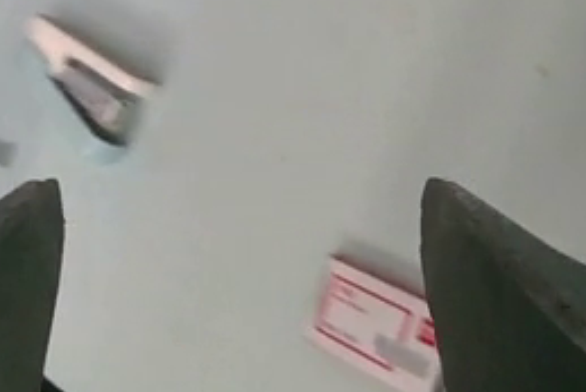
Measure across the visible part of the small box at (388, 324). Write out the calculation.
Physical size ≈ 3.9 cm
Opposite edges: (366, 373), (404, 291)
Apparent size = √((404 − 366)² + (373 − 291)²) = 90 px
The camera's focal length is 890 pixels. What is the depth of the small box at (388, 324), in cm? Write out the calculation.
Distance from the camera = focal length × physical size ÷ apparent size = 890 × 3.9 ÷ 90 = 38.6 cm
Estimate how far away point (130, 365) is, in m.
0.468
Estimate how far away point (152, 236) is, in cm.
47.8
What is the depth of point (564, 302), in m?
0.090
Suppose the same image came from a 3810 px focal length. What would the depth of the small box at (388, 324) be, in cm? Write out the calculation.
Distance from the camera = focal length × physical size ÷ apparent size = 3810 × 3.9 ÷ 90 = 165.1 cm
